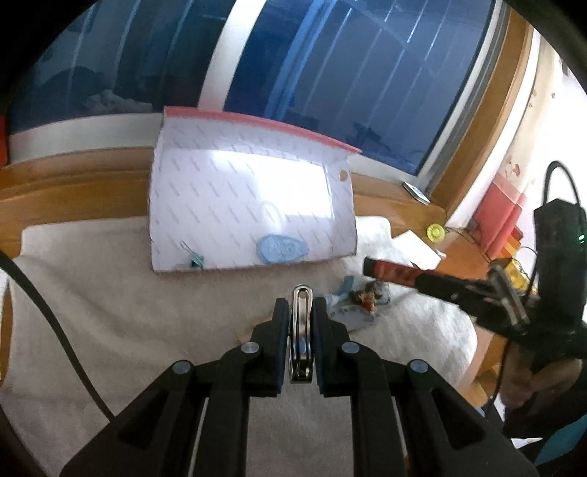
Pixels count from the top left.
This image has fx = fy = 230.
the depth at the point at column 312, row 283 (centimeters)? 30.1cm.
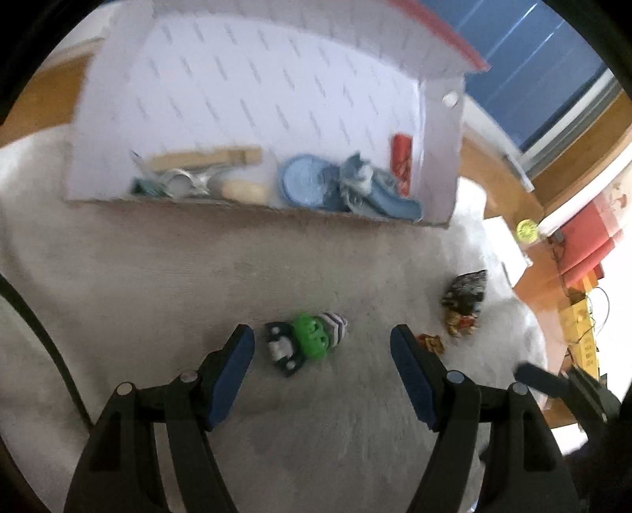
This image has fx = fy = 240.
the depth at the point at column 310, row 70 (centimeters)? 14.4cm.
